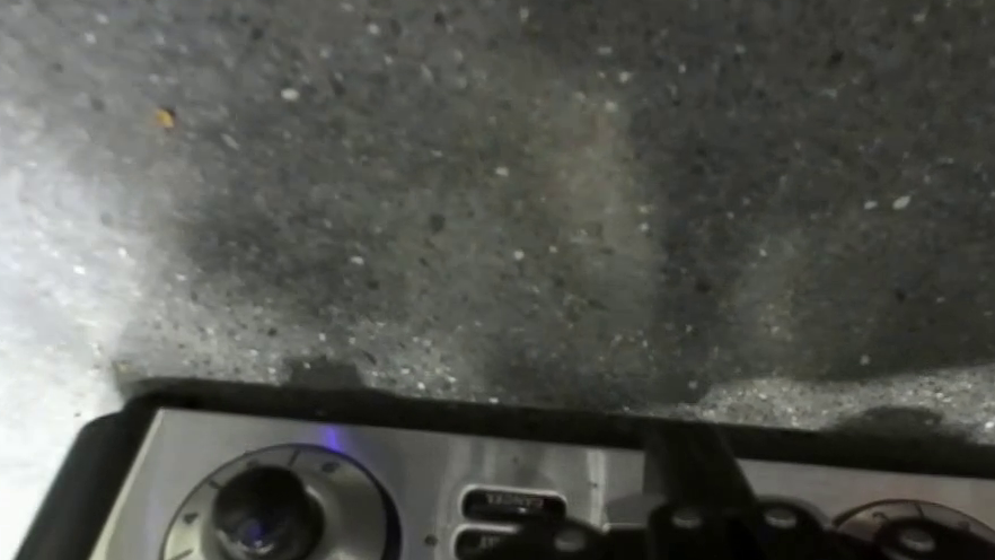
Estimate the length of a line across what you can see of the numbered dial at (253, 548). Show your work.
Real span ≈ 4.8 cm
Edge pixels: (165, 548), (387, 548)
Span in the image = 387 - 165 = 222 px
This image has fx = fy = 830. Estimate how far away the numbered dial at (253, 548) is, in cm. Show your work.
Distance from the camera = focal length × real span / span in the image = 830 × 4.8 / 222 = 17.9 cm
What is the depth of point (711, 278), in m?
0.174
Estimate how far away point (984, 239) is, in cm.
15.9
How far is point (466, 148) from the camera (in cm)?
15.1
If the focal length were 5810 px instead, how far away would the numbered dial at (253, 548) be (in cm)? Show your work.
Distance from the camera = focal length × real span / span in the image = 5810 × 4.8 / 222 = 125.6 cm
